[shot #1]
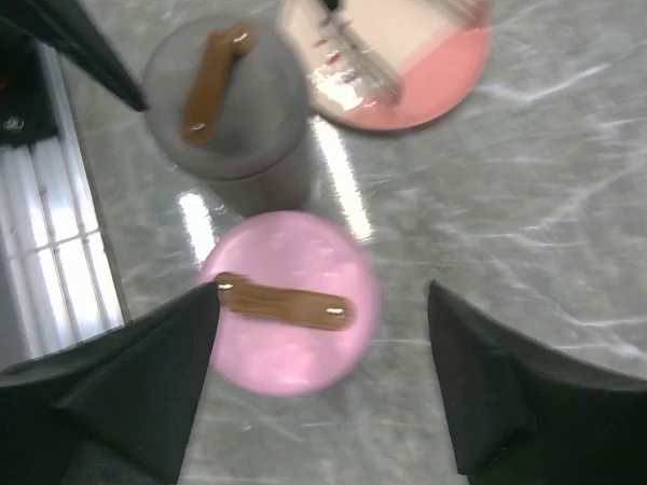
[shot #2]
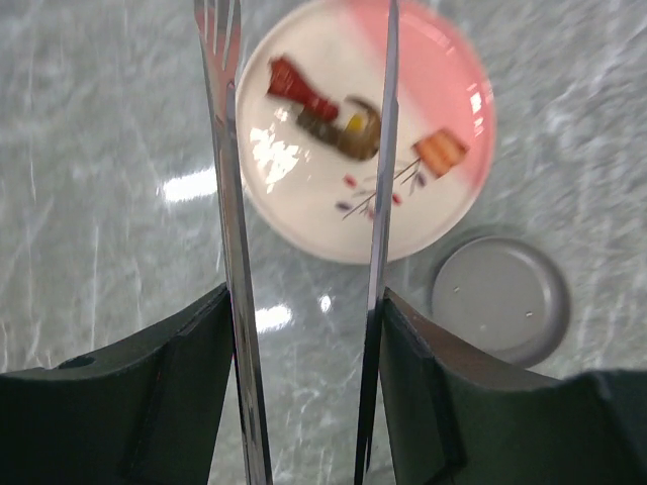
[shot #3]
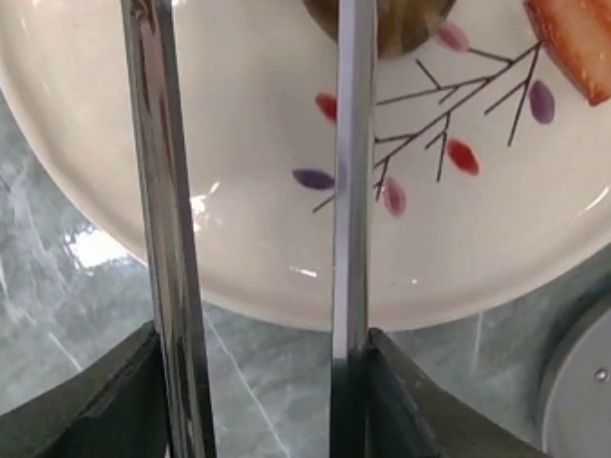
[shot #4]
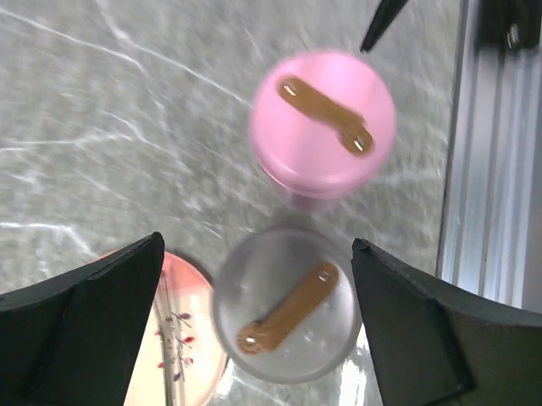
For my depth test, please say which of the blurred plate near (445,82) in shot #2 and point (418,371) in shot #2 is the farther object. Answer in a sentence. Ranking the blurred plate near (445,82) in shot #2 and point (418,371) in shot #2 by depth, the farther comes out as the blurred plate near (445,82) in shot #2.
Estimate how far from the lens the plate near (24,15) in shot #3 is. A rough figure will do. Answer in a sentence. The range from the camera to the plate near (24,15) in shot #3 is 18 cm.
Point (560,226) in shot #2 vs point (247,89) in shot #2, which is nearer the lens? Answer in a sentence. Of point (247,89) in shot #2 and point (560,226) in shot #2, the one nearer the lens is point (247,89) in shot #2.
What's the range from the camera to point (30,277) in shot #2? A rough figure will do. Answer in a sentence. The distance from the camera to point (30,277) in shot #2 is 32 cm.
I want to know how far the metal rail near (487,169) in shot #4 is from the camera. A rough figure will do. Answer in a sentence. The metal rail near (487,169) in shot #4 is at a depth of 38 cm.
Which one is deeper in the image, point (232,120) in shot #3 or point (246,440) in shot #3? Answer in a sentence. From the camera's viewpoint, the farther of point (246,440) in shot #3 and point (232,120) in shot #3 is point (246,440) in shot #3.
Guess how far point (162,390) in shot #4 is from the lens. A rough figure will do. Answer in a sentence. From the lens, point (162,390) in shot #4 is about 37 cm away.
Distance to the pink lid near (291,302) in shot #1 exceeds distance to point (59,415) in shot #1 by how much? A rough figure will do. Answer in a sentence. The range offset of the pink lid near (291,302) in shot #1 beyond point (59,415) in shot #1 is 17 cm.
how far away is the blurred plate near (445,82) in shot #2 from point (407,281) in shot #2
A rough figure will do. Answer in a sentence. The 3D distance between point (407,281) in shot #2 and the blurred plate near (445,82) in shot #2 comes to 17 cm.
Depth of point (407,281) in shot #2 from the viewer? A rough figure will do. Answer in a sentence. Point (407,281) in shot #2 lies at roughly 34 cm from the camera.
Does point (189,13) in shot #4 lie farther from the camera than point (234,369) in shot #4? Yes
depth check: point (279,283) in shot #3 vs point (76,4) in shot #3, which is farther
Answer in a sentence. Of the two, point (279,283) in shot #3 and point (76,4) in shot #3, the farther is point (279,283) in shot #3.
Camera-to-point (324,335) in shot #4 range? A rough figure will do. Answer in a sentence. From the lens, point (324,335) in shot #4 is about 22 cm away.
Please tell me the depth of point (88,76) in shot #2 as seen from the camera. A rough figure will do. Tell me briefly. Point (88,76) in shot #2 sits 31 cm from the camera.
